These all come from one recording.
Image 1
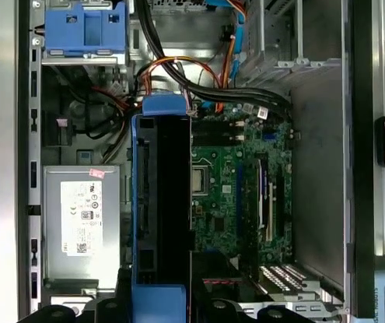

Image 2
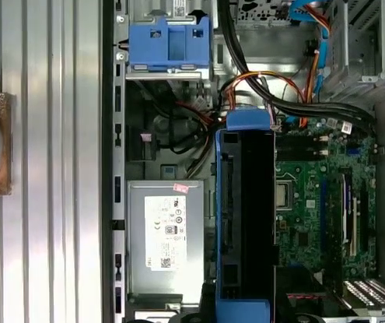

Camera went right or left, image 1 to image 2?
left

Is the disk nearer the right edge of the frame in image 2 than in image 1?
yes

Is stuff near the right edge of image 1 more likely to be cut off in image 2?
yes

